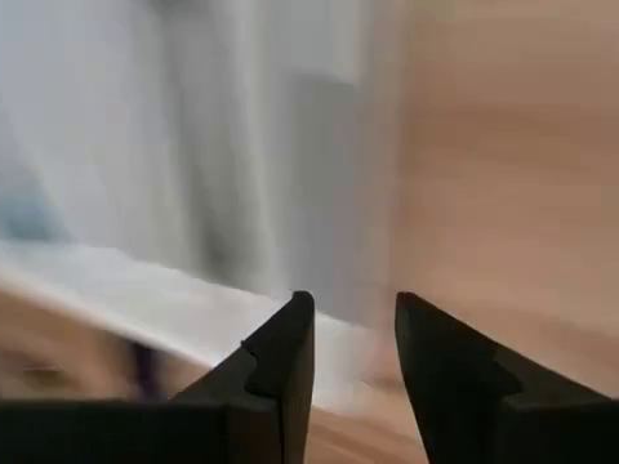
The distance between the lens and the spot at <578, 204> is 16 cm.
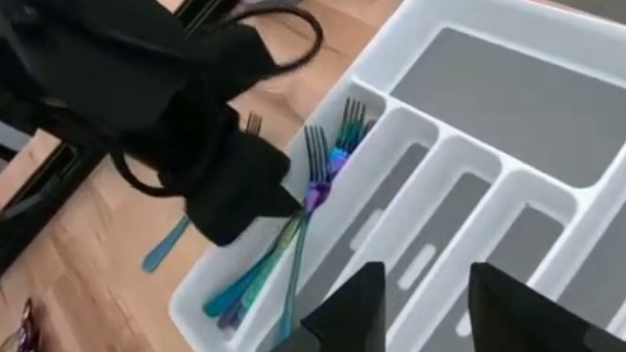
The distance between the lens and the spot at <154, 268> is 54 cm.
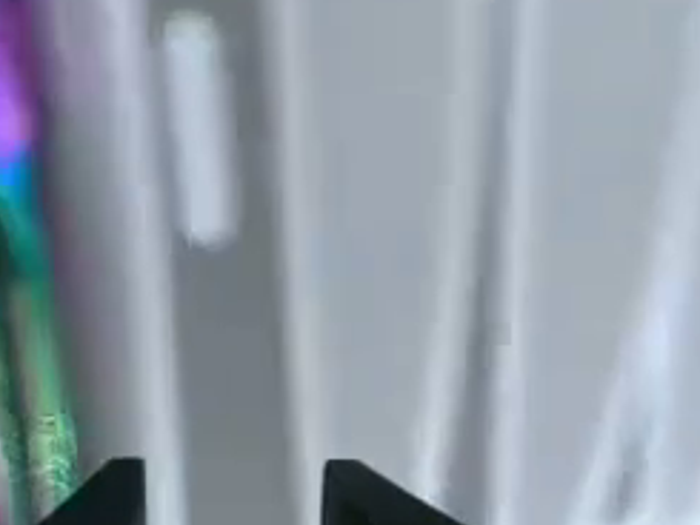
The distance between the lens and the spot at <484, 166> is 21 cm.
